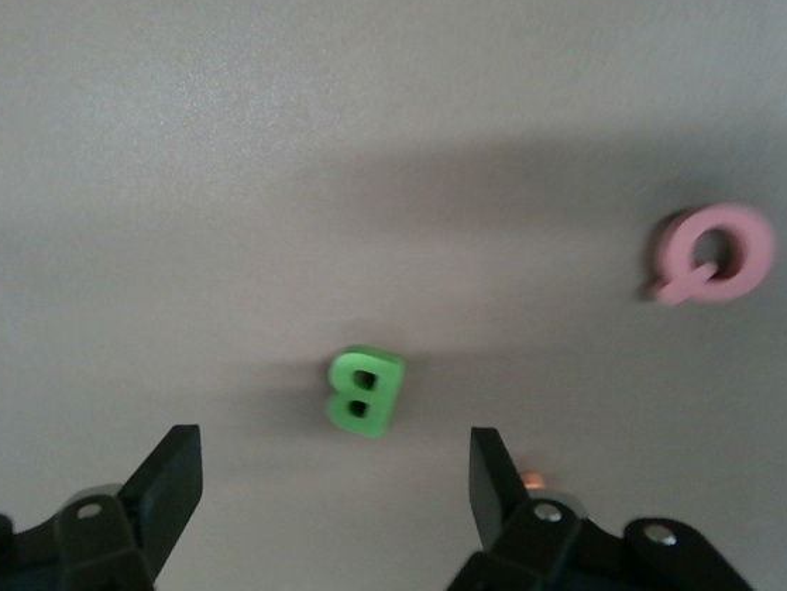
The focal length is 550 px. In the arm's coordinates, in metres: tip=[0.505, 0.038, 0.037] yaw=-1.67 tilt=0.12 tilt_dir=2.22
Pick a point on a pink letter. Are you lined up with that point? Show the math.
Pink letter: at (688, 279)
Going straight down, the gripper lands at: (349, 407)
Error right in the image ≈ 0.117 m
Error up in the image ≈ 0.049 m
Image right, in the arm's axes = (cos(yaw), sin(yaw)) = (cos(-1.67), sin(-1.67)) = (-0.099, -0.995)
Image up, in the arm's axes = (-sin(yaw), cos(yaw)) = (0.995, -0.099)
Move = error right × image right + error up × image up = 0.117 × (-0.099, -0.995) + 0.049 × (0.995, -0.099) = (0.037, -0.121) m
New position = tip + move = (0.505, 0.038) + (0.037, -0.121) = (0.542, -0.083) m
Distance to move = √(0.037² + (-0.121)²) = 0.127 m
Lined up (within 0.02 m)? 0.127 ≥ 0.02, so no
